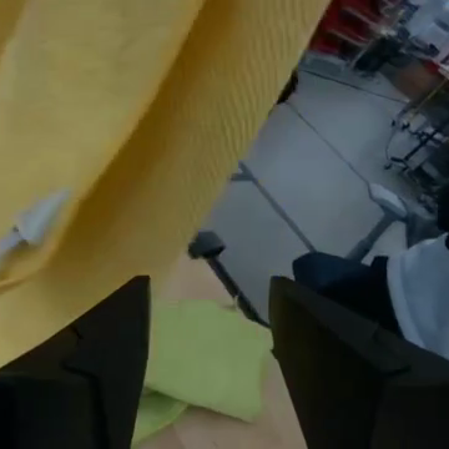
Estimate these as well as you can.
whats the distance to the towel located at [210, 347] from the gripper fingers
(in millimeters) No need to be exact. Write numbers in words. Two hundred fifty-four millimetres
